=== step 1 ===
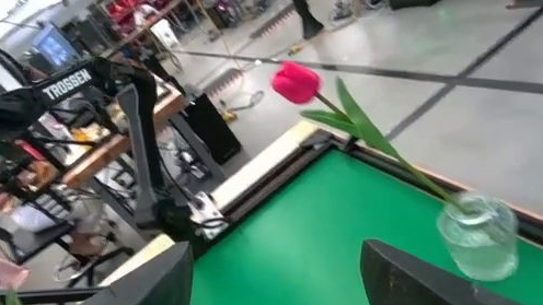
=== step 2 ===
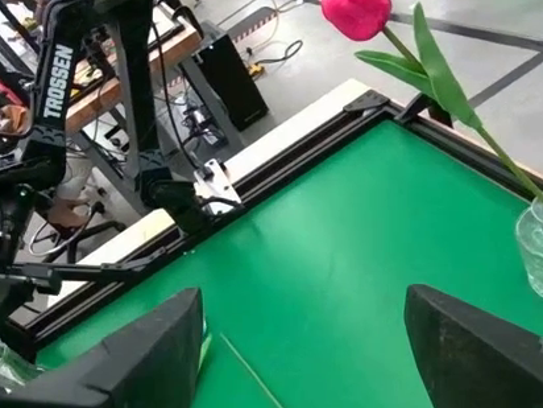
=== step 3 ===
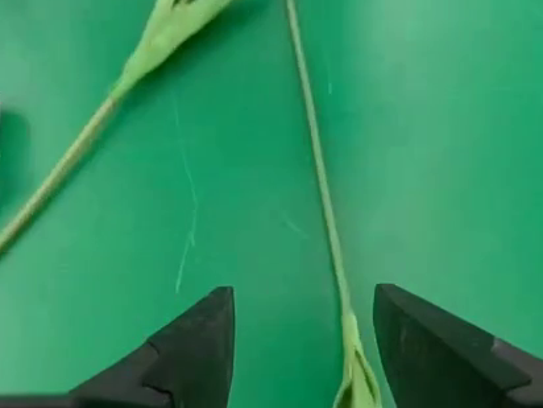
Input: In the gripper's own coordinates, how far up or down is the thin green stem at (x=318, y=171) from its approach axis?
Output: 9 mm up
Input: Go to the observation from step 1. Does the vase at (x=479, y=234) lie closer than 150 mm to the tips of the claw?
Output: no
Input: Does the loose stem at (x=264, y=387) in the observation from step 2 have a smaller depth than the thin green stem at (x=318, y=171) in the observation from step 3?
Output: no
